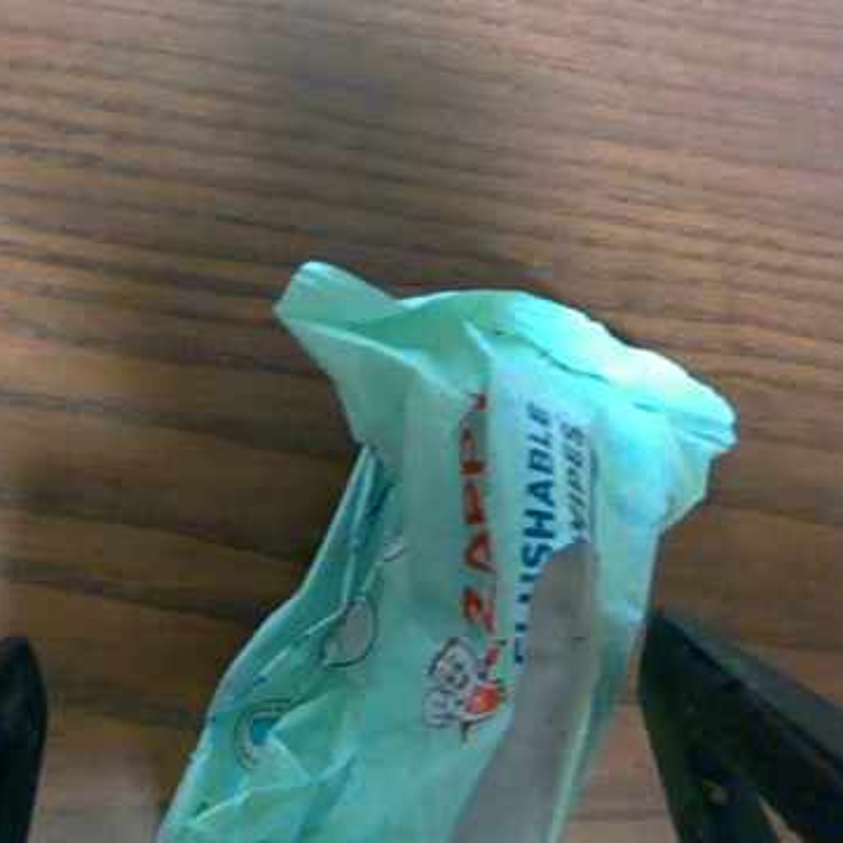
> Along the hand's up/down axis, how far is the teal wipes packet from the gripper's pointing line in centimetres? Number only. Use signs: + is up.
3.0
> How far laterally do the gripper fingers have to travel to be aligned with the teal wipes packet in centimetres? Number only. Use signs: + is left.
-2.8
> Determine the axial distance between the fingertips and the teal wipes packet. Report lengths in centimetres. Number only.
1.3
